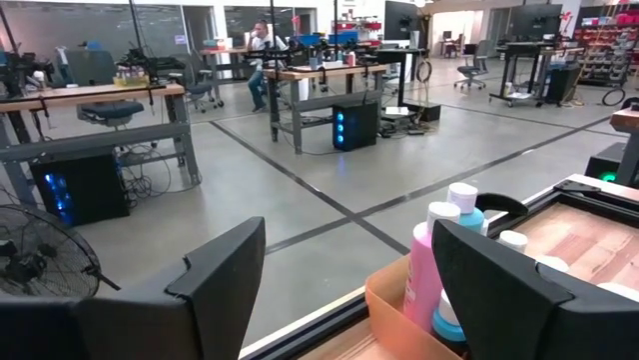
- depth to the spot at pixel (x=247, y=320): 0.1 m
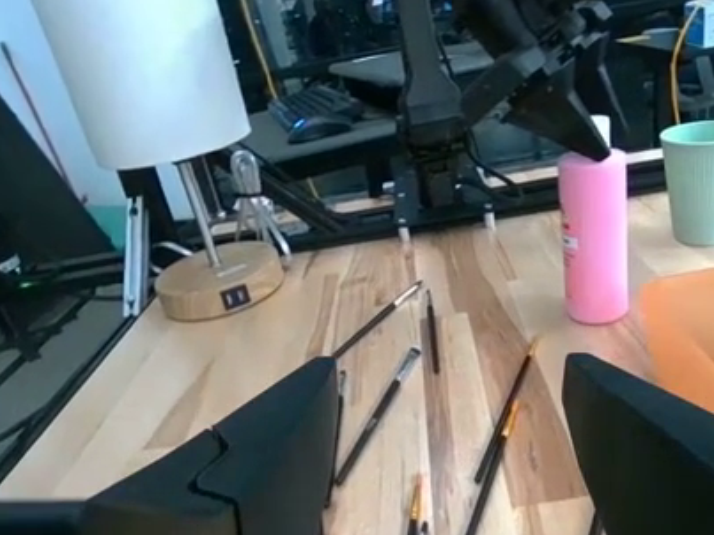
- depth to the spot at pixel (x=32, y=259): 0.9 m
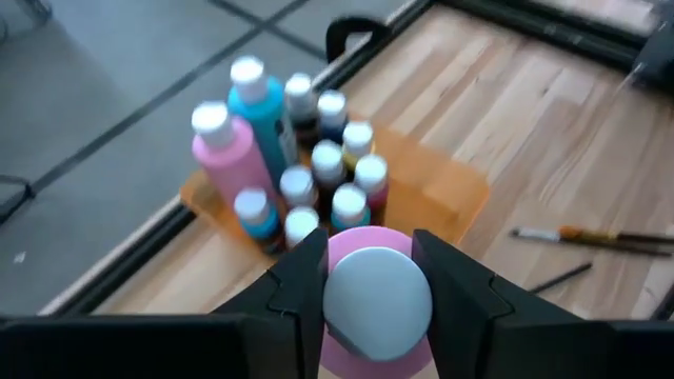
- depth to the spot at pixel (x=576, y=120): 0.4 m
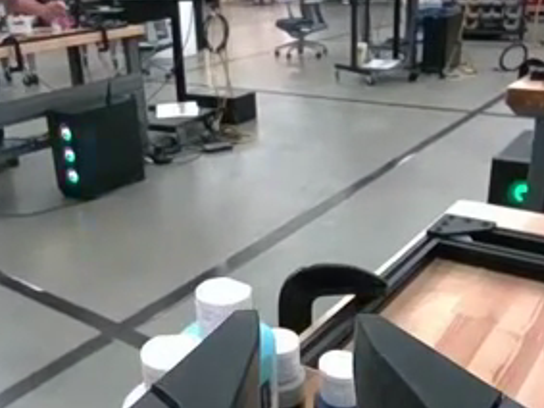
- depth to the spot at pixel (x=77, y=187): 3.3 m
